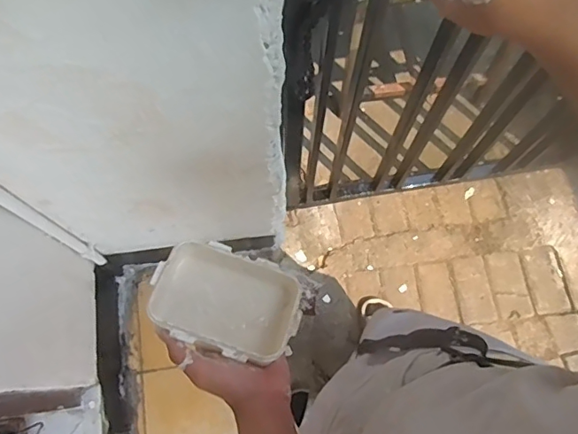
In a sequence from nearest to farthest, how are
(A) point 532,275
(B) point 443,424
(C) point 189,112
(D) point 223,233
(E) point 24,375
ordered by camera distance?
1. (B) point 443,424
2. (C) point 189,112
3. (E) point 24,375
4. (D) point 223,233
5. (A) point 532,275

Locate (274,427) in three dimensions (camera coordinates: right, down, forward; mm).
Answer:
(-13, 197, 469)

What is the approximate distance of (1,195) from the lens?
72.0 cm

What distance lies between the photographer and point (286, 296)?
0.533 m

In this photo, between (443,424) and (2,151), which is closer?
(443,424)

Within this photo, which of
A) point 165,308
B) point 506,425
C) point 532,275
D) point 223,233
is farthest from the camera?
point 532,275

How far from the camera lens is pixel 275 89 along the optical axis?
574mm

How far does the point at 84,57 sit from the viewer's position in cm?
47.7

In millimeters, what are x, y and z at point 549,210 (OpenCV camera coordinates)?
(797, -21, 1522)

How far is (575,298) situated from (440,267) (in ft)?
1.266

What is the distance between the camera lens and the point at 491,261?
1484mm

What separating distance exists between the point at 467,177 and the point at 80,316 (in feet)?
3.681

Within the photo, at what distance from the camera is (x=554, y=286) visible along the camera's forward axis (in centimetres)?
144.1

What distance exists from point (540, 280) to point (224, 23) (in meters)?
1.321

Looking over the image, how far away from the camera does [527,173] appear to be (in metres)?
1.562

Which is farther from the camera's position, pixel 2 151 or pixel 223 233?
pixel 223 233

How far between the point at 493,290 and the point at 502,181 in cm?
36.0

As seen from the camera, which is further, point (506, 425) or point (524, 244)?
point (524, 244)

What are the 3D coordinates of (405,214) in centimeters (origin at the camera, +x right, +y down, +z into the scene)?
(36.5, -0.7, 155.7)

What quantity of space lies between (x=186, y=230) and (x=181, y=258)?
0.517m

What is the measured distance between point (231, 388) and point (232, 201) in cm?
47.3

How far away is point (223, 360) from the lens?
47.6 cm

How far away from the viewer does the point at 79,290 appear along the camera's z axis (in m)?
1.009
